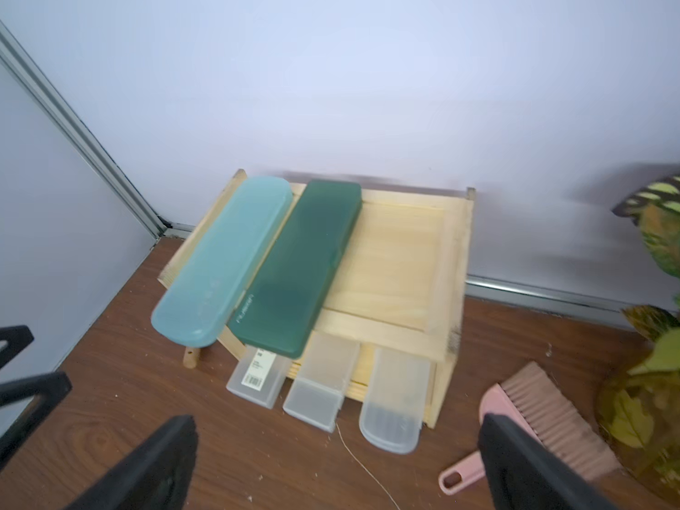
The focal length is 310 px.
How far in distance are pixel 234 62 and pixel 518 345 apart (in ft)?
1.746

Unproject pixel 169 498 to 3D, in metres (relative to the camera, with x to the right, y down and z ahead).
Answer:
(-0.048, 0.063, 0.082)

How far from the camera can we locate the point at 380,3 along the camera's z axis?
0.286 metres

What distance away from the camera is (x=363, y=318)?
27.6 centimetres

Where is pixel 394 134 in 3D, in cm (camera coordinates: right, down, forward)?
(6.6, -13.7, 38.1)

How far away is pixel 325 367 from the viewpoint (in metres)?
0.439

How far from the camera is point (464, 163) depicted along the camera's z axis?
1.253 ft

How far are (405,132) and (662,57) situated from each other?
215 mm

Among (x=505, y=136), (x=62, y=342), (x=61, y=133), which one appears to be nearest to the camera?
(x=505, y=136)

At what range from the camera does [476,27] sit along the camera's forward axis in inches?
11.04

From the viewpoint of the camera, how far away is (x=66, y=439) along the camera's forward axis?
47.3cm

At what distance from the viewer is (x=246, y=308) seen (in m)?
0.283

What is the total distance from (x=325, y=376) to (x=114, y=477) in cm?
38.5

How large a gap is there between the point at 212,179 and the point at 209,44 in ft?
0.739

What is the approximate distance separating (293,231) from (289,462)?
0.983 feet

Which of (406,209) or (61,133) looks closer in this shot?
(406,209)

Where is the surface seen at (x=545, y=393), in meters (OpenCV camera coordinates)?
(0.273, 0.172, 0.420)

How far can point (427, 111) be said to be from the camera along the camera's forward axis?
0.349m

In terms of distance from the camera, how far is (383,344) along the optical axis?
26.0 cm

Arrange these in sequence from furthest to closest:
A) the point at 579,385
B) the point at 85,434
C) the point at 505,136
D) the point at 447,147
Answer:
1. the point at 85,434
2. the point at 579,385
3. the point at 447,147
4. the point at 505,136

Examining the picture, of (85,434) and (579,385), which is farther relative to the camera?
(85,434)

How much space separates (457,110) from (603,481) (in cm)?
42.6

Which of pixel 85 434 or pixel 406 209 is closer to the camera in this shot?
pixel 406 209
